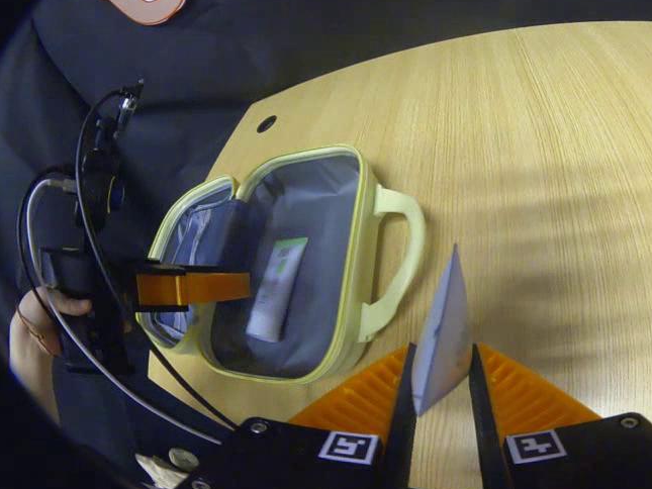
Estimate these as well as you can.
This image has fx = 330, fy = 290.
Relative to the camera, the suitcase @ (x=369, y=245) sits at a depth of 303 mm.
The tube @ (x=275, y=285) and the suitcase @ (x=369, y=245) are 144 mm apart.
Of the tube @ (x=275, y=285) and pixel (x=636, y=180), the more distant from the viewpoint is the tube @ (x=275, y=285).
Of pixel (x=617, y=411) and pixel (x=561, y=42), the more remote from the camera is pixel (x=561, y=42).
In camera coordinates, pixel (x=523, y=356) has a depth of 222 mm.
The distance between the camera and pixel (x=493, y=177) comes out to 312 mm.
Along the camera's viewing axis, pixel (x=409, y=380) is 110 mm out.
